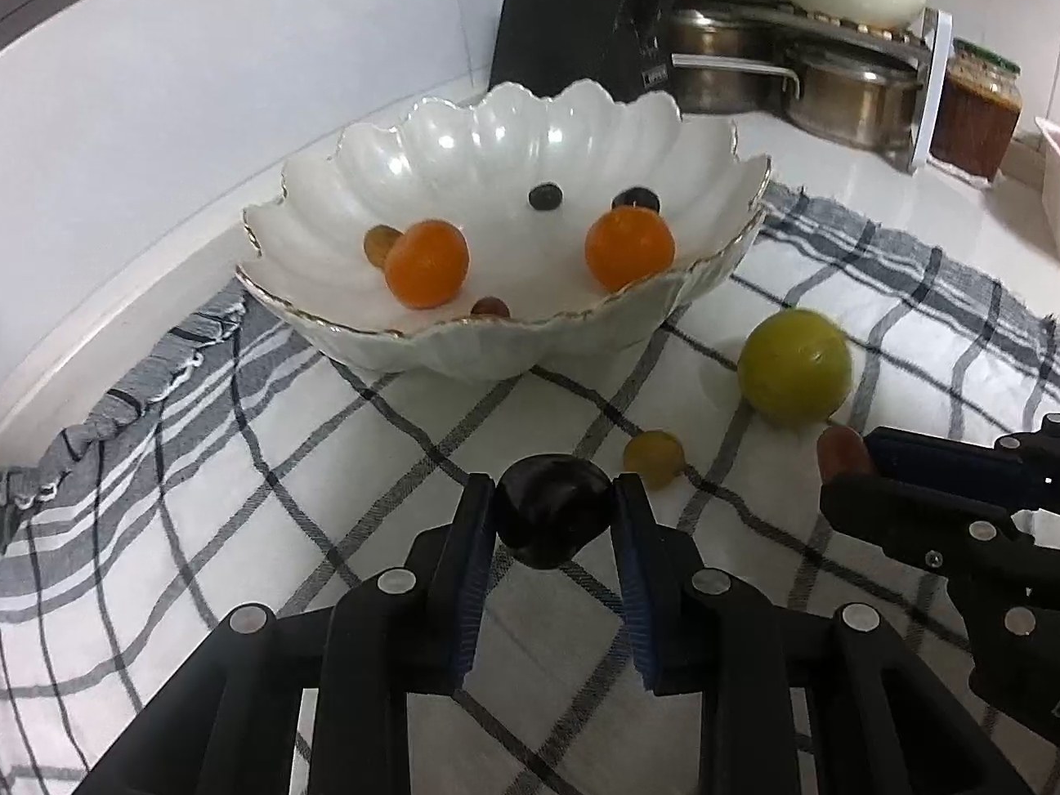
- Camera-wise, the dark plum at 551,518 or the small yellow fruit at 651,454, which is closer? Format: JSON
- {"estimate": "dark plum"}
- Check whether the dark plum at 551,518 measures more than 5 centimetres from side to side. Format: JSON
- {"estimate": false}
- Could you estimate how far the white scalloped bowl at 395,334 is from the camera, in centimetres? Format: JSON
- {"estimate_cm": 16.6}
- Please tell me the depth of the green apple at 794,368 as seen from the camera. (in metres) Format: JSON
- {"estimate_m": 0.173}
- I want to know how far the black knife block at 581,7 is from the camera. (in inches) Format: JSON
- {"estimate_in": 11.9}
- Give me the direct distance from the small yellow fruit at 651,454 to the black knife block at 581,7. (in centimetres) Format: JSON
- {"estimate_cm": 31.9}
